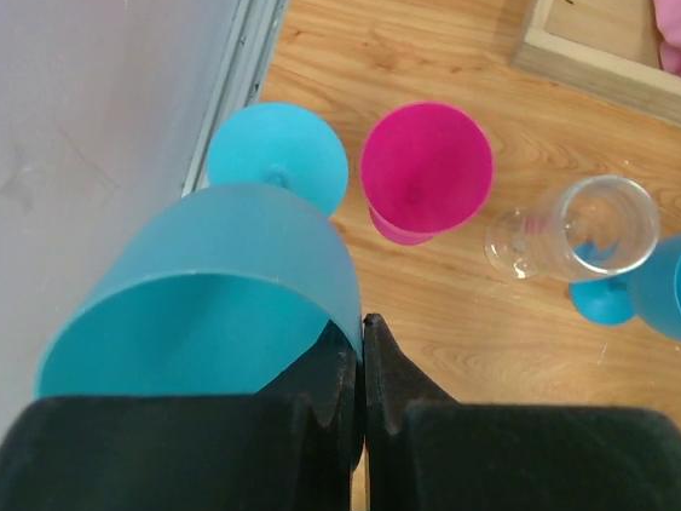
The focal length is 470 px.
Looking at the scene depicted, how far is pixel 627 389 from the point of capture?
433 millimetres

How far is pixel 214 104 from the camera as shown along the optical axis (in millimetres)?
483

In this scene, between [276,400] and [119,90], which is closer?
[276,400]

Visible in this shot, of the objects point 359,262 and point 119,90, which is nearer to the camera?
point 119,90

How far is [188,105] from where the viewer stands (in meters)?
0.47

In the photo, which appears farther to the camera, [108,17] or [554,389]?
[554,389]

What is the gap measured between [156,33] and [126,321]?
329 millimetres

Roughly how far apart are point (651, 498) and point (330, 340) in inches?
3.42

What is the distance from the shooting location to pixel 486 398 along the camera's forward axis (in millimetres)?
443

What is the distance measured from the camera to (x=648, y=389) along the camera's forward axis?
431 mm

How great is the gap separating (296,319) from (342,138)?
1.079 ft

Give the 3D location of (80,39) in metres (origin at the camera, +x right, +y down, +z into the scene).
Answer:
(-0.168, -0.140, 0.312)

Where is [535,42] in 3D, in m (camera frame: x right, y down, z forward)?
(0.169, -0.184, 0.401)

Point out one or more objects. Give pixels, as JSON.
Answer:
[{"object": "light-blue wine glass", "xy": [211, 286]}, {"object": "magenta glass", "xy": [426, 165]}]

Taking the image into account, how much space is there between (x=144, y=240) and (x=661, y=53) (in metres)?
0.51

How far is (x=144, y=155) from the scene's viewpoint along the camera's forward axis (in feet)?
1.38

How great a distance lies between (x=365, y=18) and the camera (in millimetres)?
465

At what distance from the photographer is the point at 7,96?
0.27 metres
